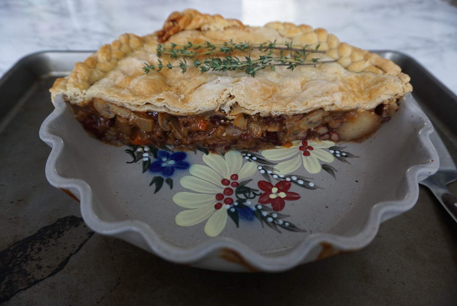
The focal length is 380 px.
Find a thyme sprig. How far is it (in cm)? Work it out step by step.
Pixel: (235, 62)
Edge pixels: (143, 67), (333, 60)
Size in the image = √((333 - 143)² + (67 - 60)²) = 190 px
Real size ≈ 14.7 cm
Distance = focal length · real size / size in the image = 380 · 14.7 / 190 = 29.4 cm
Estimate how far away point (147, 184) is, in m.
0.26
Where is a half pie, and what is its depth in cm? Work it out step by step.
Pixel: (231, 94)
Edge pixels: (53, 92), (409, 89)
Size in the image = √((409 - 53)² + (92 - 89)²) = 356 px
Real size ≈ 26.1 cm
Distance = focal length · real size / size in the image = 380 · 26.1 / 356 = 27.9 cm
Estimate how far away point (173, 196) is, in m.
0.26
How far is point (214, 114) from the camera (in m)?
0.27
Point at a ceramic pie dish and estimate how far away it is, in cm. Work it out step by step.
Pixel: (253, 195)
Edge pixels: (53, 184), (418, 192)
Size in the image = √((418 - 53)² + (192 - 184)²) = 365 px
Real size ≈ 23.8 cm
Distance = focal length · real size / size in the image = 380 · 23.8 / 365 = 24.8 cm
